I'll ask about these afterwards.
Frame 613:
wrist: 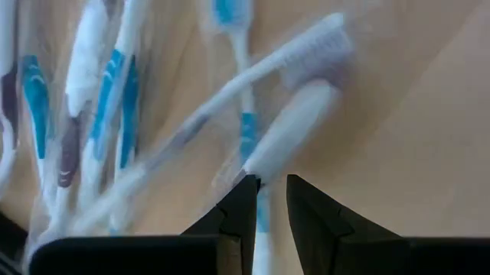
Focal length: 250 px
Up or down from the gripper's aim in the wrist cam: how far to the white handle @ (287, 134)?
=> Up: 0.8 inches.
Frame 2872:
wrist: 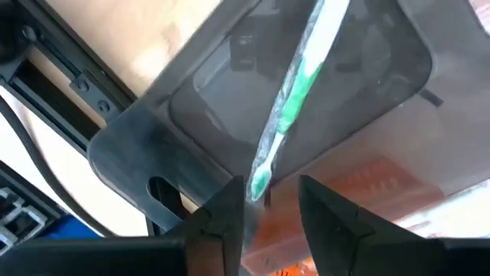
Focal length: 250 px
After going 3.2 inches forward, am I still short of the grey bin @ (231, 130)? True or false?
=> True.
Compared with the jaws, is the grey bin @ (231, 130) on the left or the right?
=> Left.
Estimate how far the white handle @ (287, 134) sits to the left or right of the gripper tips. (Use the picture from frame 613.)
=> Right: 0.3 inches.
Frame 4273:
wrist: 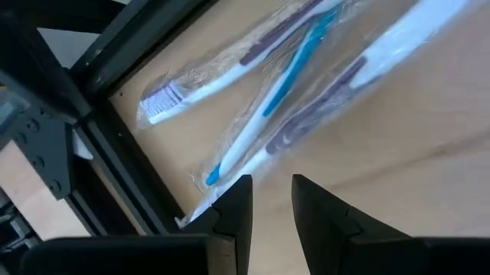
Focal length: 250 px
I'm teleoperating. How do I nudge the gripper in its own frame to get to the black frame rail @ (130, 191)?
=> Left: 3.5 inches / down: 1.3 inches / forward: 1.8 inches.
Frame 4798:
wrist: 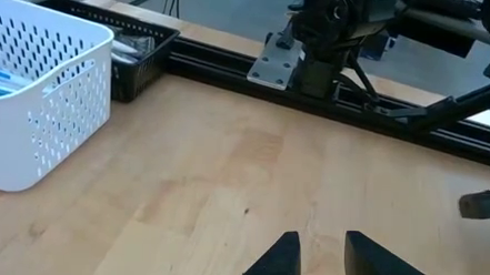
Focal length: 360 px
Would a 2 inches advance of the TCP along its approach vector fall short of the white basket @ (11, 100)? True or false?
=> True.
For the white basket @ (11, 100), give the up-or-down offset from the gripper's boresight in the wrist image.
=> Up: 1.1 inches.
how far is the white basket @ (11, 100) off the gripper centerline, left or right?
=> Left: 6.9 inches.
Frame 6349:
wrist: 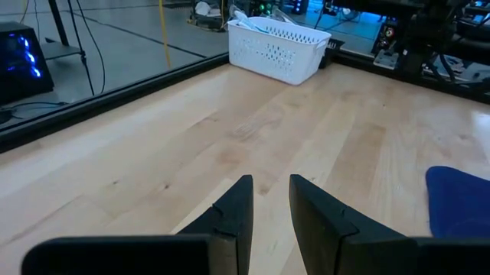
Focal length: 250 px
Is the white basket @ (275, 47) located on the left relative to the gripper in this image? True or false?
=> False.
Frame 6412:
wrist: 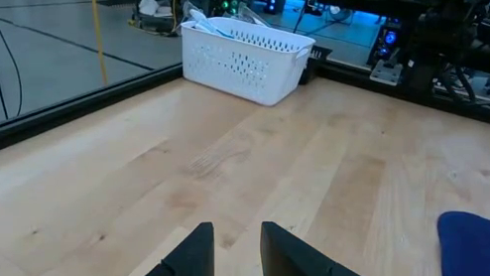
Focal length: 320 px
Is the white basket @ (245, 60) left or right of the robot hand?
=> Right.
